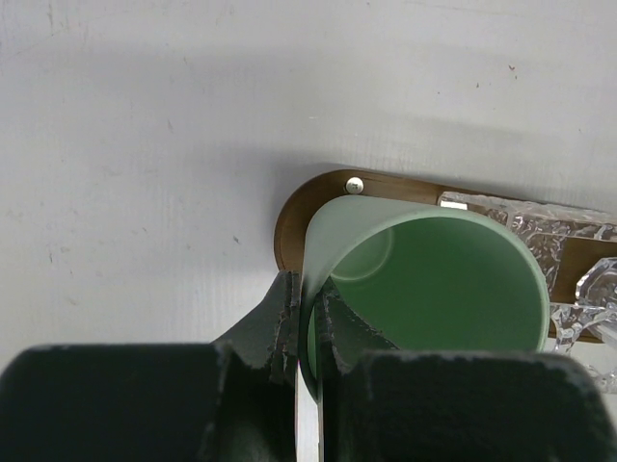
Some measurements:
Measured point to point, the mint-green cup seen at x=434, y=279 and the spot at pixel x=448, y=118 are 0.141 m apart.
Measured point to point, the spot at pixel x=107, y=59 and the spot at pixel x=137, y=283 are 0.155 m apart.
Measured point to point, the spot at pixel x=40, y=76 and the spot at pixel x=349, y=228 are 0.239 m apart.
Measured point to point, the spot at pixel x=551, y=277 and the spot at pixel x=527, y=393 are 0.297 m apart.
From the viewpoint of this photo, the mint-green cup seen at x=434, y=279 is 0.191 m away.
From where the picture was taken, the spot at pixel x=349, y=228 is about 0.140 m away.
